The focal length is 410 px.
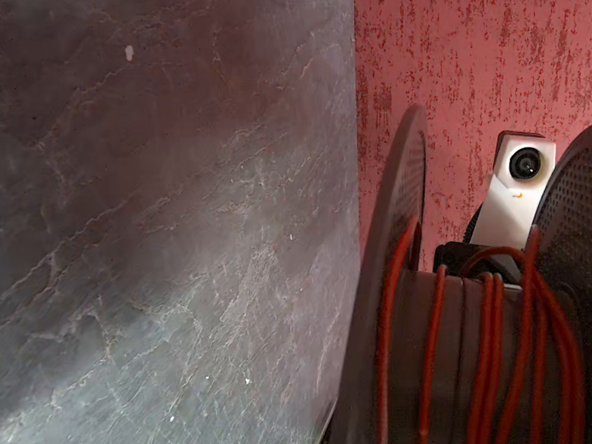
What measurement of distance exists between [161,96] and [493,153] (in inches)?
21.61

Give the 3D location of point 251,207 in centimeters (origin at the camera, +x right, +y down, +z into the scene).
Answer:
(-3.4, -1.1, 35.5)

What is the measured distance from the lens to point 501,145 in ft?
0.858

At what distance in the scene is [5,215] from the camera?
0.181 metres

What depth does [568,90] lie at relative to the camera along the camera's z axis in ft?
1.868

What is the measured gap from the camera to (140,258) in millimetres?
245

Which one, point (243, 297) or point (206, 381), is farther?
point (243, 297)

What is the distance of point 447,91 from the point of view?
63.9 cm

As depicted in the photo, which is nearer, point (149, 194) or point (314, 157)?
point (149, 194)

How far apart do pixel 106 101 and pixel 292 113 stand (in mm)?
227

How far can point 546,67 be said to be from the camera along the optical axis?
22.57 inches

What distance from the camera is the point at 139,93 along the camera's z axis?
0.794 ft

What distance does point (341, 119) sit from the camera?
1.867ft

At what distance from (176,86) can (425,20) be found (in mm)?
498

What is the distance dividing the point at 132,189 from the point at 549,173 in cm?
25.4

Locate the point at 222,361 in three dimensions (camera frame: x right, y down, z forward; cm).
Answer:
(-5.3, 10.1, 32.4)

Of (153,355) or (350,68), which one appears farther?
(350,68)
